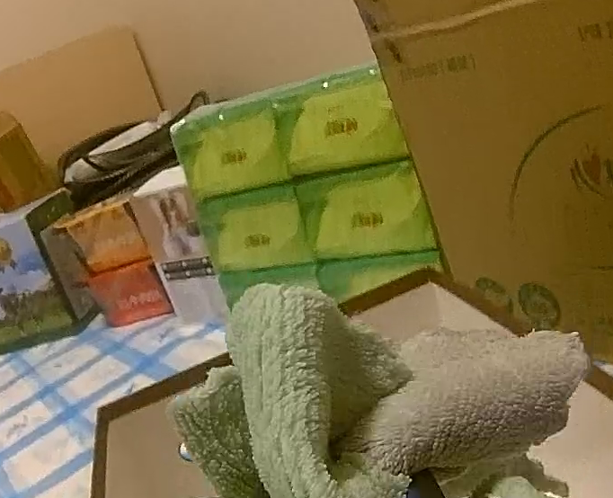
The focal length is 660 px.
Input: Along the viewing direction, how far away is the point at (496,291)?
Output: about 54.2 centimeters
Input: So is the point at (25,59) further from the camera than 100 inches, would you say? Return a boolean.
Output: false
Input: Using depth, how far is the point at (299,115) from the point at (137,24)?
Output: about 156.8 centimeters
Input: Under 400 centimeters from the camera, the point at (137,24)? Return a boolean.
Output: true
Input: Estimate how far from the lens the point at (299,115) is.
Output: about 61.9 centimeters
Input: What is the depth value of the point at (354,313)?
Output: about 45.5 centimeters
